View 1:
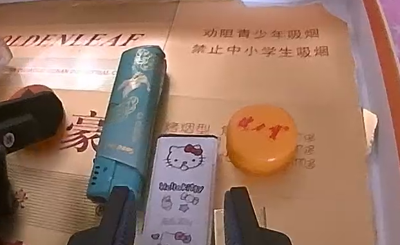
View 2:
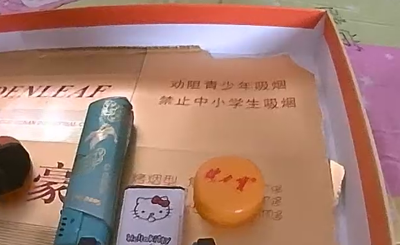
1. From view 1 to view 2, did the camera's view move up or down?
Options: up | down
up
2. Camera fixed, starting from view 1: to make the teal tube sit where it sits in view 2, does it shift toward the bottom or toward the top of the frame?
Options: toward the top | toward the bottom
toward the bottom
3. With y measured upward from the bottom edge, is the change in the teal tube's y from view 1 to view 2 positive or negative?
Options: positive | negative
negative
